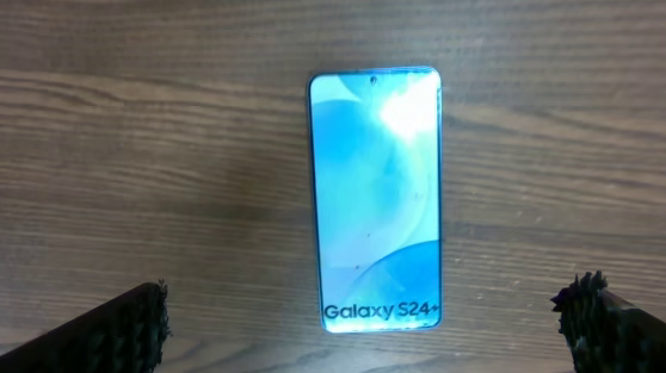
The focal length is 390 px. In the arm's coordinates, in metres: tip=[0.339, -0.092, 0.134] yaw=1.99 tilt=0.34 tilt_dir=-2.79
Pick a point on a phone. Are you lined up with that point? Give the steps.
Phone: at (372, 106)
Where the gripper would land: (346, 199)
Error right in the picture ≈ 0.015 m
Error up in the picture ≈ 0.055 m
Picture right, in the arm's axes = (cos(yaw), sin(yaw)) = (cos(1.99), sin(1.99)) = (-0.407, 0.913)
Picture up, in the arm's axes = (-sin(yaw), cos(yaw)) = (-0.913, -0.407)
Move = error right × picture right + error up × picture up = 0.015 × (-0.407, 0.913) + 0.055 × (-0.913, -0.407) = (-0.056, -0.009) m
New position = tip + move = (0.339, -0.092) + (-0.056, -0.009) = (0.283, -0.101) m
Distance to move = √((-0.056)² + (-0.009)²) = 0.057 m
Lined up (within 0.02 m)? 0.057 ≥ 0.02, so no
